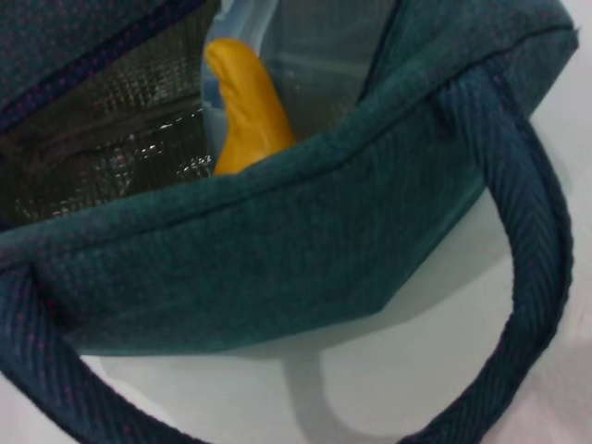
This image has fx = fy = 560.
**distance camera the handle located at 527,231**
12.5 centimeters

**distance camera the banana located at 246,107**
15.0 centimeters

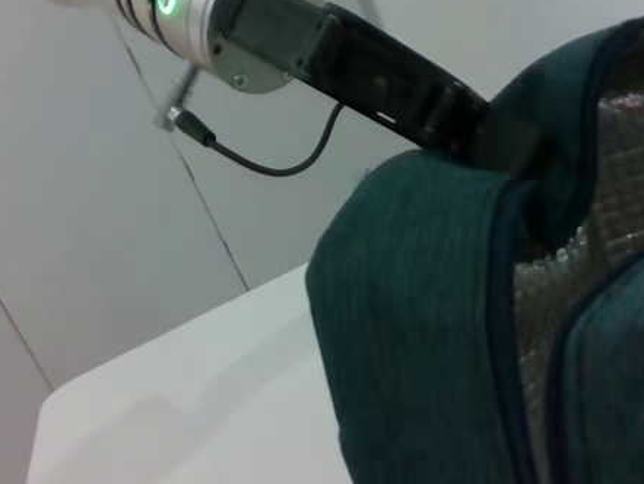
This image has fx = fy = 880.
**distance camera the blue bag located at 425,337**
20.2 centimeters

**distance camera the spot at 244,144**
131.1 centimeters

